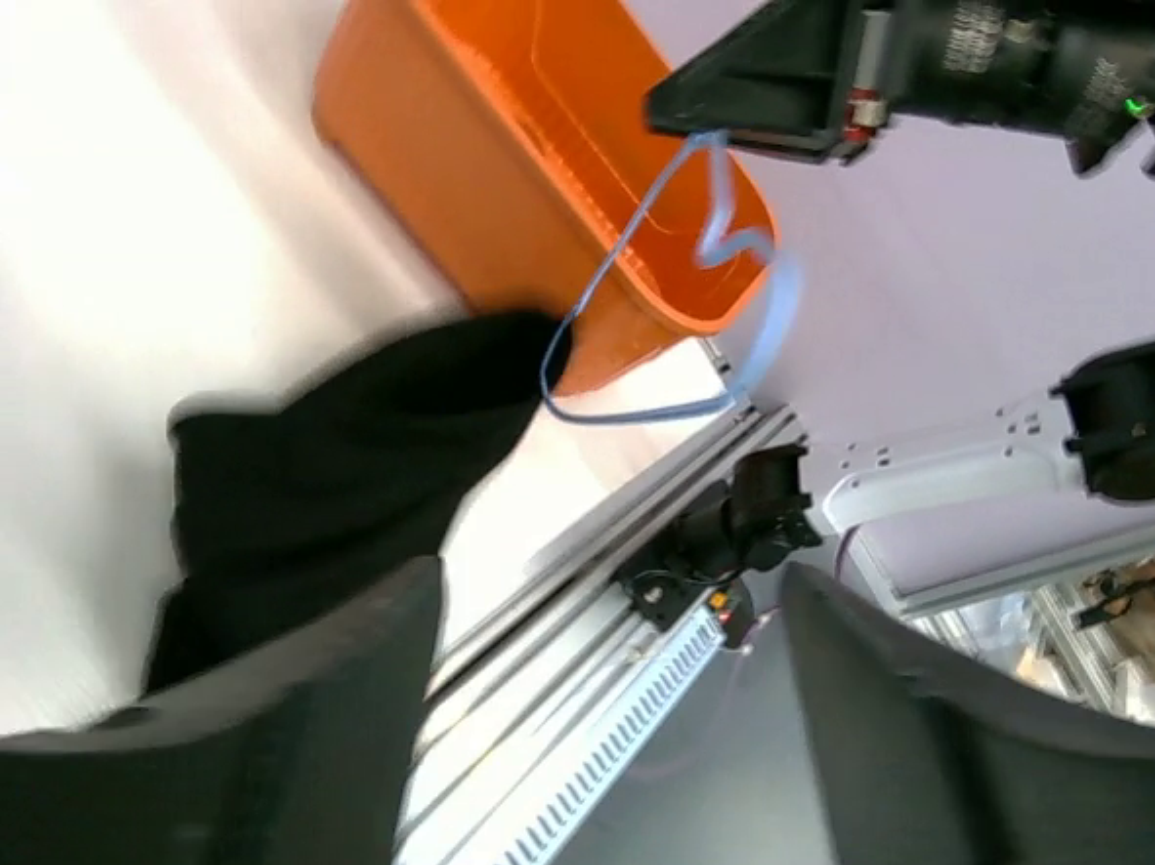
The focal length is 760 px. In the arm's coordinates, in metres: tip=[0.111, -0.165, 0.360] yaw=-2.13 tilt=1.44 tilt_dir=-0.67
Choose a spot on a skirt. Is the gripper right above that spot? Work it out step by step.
Skirt: at (335, 471)
Spot straight below the gripper: (162, 776)
Gap right in the picture ≈ 0.041 m
Gap up in the picture ≈ 0.183 m
Picture right, in the arm's axes = (cos(yaw), sin(yaw)) = (cos(-2.13), sin(-2.13)) = (-0.531, -0.848)
Picture up, in the arm's axes = (-sin(yaw), cos(yaw)) = (0.848, -0.531)
Move = gap right * picture right + gap up * picture up = 0.041 * (-0.531, -0.848) + 0.183 * (0.848, -0.531) = (0.133, -0.132) m
Target = tip + move = (0.111, -0.165) + (0.133, -0.132) = (0.244, -0.297) m
Length of the move = sqrt(0.133^2 + (-0.132)^2) = 0.187 m
Lined up (within 0.02 m)? 0.187 >= 0.02, so no
